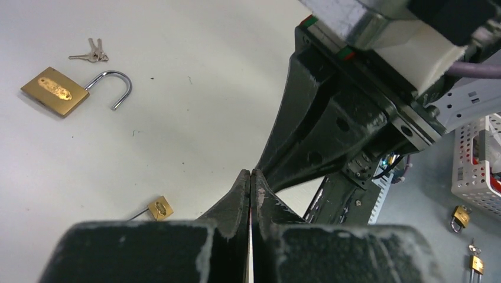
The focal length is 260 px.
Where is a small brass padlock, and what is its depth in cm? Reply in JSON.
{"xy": [459, 219], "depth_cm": 54.7}
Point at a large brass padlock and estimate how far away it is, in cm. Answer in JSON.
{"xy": [58, 92], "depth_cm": 36.6}
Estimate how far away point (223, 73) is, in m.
0.49
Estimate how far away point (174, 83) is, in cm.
44.7
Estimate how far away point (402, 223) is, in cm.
50.8
